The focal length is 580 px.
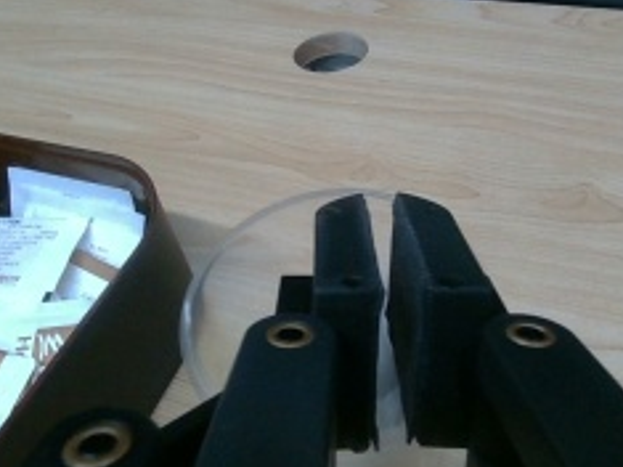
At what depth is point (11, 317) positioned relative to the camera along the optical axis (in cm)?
22.0

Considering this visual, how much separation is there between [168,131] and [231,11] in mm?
148

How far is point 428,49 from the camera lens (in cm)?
36.5

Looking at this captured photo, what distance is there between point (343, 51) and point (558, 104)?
0.15m

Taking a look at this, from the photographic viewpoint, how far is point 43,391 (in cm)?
16.3

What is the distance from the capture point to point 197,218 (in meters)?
0.29

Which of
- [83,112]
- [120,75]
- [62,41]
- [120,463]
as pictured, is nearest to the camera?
[120,463]

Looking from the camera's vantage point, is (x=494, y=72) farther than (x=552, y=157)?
Yes

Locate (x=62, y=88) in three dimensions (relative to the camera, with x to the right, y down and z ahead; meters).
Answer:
(-0.172, -0.100, 0.398)

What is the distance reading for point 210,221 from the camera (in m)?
0.29

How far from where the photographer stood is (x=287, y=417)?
5.8cm

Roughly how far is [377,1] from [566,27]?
0.439 feet

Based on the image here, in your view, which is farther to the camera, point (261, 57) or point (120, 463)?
point (261, 57)

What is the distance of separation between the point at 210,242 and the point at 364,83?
0.14 metres

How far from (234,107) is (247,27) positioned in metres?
0.10

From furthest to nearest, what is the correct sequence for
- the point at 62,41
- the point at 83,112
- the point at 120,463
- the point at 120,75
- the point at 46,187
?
the point at 62,41, the point at 120,75, the point at 83,112, the point at 46,187, the point at 120,463

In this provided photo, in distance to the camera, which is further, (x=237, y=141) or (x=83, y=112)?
(x=83, y=112)

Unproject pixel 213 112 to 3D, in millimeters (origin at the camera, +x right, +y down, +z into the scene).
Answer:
(-59, -74, 350)

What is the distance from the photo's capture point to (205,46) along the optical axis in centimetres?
40.8

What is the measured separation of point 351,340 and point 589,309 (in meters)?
0.18

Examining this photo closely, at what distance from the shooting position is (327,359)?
0.220 ft

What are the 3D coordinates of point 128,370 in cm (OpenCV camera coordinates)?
(-6.2, 4.7, 19.9)

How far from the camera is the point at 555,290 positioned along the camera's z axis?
0.23m
